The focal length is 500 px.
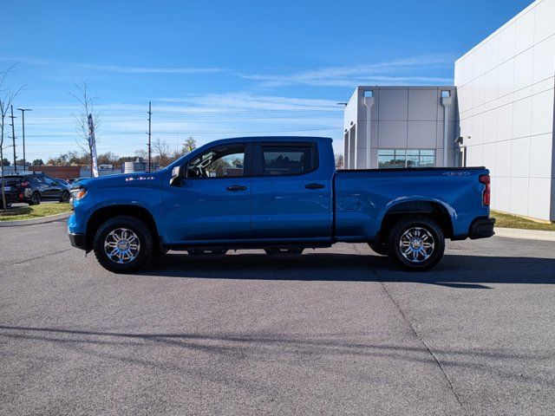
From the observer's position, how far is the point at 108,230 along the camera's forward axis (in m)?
7.68

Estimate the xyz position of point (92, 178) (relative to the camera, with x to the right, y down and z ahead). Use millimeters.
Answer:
(-2938, -461, 7871)

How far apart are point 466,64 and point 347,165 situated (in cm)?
1453

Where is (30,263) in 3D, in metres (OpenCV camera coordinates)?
(-4.39, 0.98, 8.82)

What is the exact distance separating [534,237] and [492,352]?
9192 millimetres

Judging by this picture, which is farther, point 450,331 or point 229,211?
point 229,211

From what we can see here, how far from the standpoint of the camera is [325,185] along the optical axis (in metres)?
7.71

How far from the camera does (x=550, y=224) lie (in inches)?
564

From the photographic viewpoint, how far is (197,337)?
4773 millimetres

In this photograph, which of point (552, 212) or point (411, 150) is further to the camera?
point (411, 150)

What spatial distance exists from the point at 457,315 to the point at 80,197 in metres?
5.73

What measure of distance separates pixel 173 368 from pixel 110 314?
6.12 feet

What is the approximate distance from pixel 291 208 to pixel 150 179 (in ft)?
7.38

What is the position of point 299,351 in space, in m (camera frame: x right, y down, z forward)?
(0.20, 1.27, 4.39)

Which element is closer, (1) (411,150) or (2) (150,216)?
(2) (150,216)

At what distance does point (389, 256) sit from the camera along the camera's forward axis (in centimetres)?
790

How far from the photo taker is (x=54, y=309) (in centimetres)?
578

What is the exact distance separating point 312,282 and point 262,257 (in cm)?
231

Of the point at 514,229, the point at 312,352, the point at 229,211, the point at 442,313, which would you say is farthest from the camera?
the point at 514,229

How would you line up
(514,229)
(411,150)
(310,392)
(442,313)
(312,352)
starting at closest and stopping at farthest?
(310,392) → (312,352) → (442,313) → (514,229) → (411,150)

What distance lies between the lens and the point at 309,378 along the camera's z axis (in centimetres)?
383

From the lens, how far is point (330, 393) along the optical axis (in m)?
3.58

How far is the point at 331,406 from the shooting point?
3.40m
